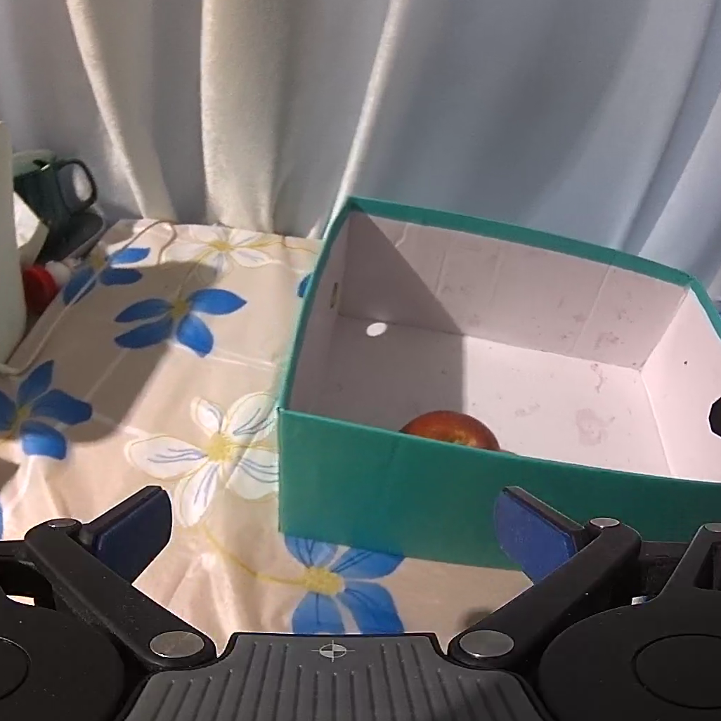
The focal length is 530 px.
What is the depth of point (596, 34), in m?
0.348
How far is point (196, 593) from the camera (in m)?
0.258
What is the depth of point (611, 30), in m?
0.344
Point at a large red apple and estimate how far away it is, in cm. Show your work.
Position in the image: (471, 429)
Opposite edges: (413, 419), (494, 435)
Size in the image = sqrt((494 - 413)^2 + (435 - 419)^2) = 83 px
Physical size: about 4.8 cm
Depth = focal length * physical size / size in the image = 530 * 4.8 / 83 = 30.7 cm
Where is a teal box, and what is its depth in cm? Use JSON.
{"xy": [596, 359], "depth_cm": 41.7}
